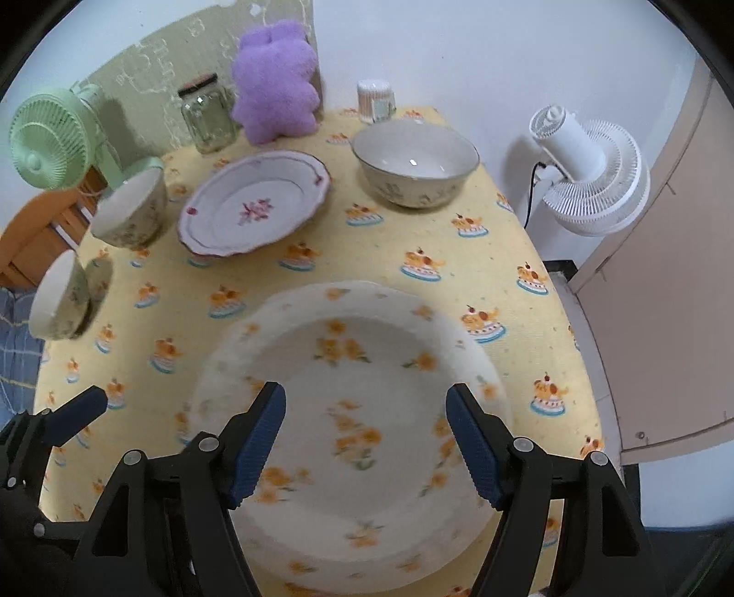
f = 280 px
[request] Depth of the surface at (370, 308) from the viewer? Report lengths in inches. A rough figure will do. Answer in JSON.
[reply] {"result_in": 7}
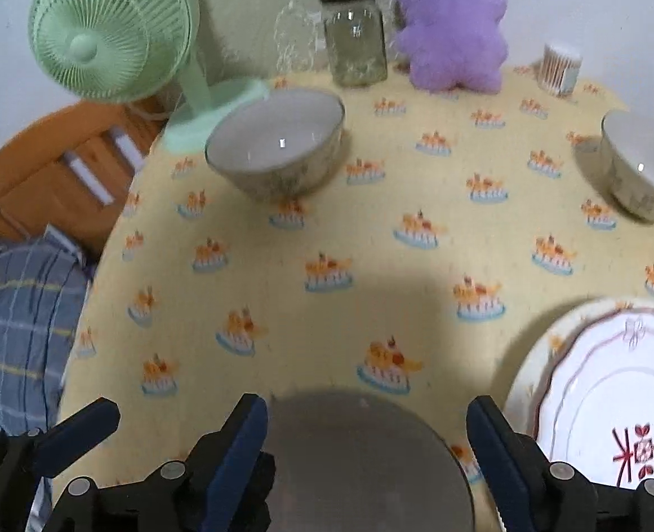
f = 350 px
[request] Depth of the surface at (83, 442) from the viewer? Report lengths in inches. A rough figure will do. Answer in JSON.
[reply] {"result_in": 4}
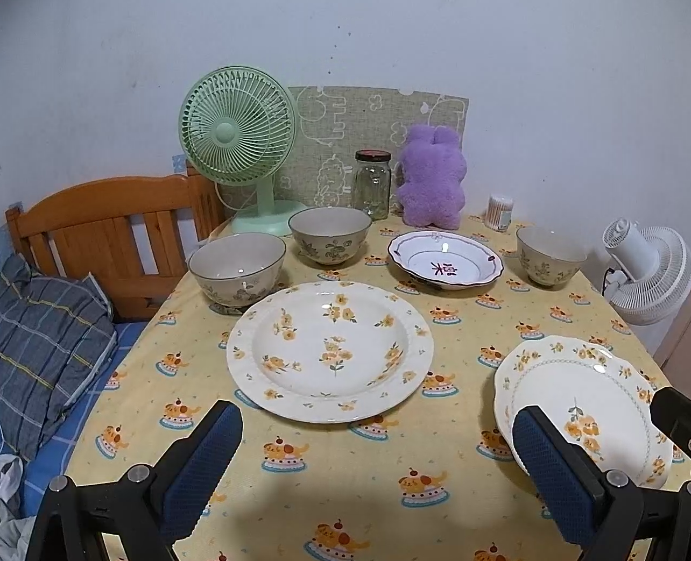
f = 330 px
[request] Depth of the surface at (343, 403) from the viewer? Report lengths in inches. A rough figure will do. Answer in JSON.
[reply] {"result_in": 10}
